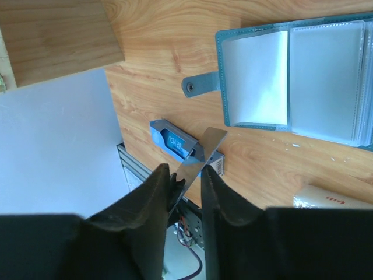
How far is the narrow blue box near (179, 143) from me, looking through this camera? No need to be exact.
16 inches
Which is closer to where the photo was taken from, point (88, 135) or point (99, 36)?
Point (99, 36)
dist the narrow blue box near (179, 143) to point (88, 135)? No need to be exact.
16 inches
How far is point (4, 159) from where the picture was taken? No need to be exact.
24 inches
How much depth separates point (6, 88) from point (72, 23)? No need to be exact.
3 inches
